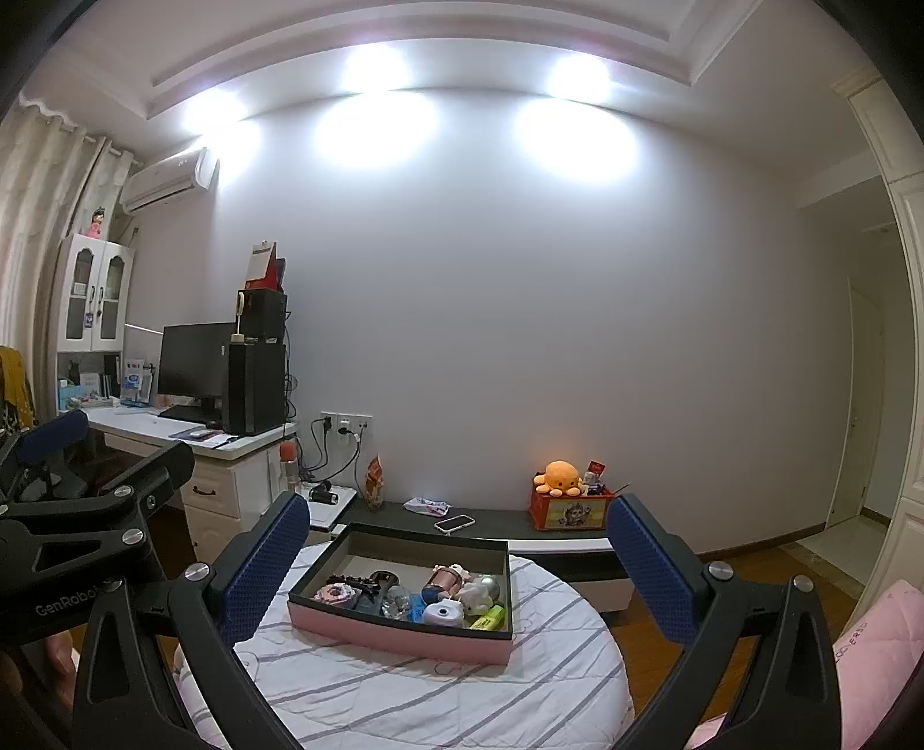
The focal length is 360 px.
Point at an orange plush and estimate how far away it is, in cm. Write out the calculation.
Location: (559, 480)
Endpoints: (533, 479), (580, 478)
Size in the image = sqrt((580 - 533)^2 + (479 - 478)^2) = 47 px
Physical size ≈ 19.1 cm
Depth = focal length * physical size / size in the image = 360 * 19.1 / 47 = 146.3 cm
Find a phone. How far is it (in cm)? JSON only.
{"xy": [450, 524], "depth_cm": 136.8}
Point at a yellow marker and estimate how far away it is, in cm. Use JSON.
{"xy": [492, 618], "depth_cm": 40.6}
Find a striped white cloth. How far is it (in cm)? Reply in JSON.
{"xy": [563, 688], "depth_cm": 28.4}
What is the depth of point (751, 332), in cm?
145.9
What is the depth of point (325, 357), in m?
1.513
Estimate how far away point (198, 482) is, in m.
1.013
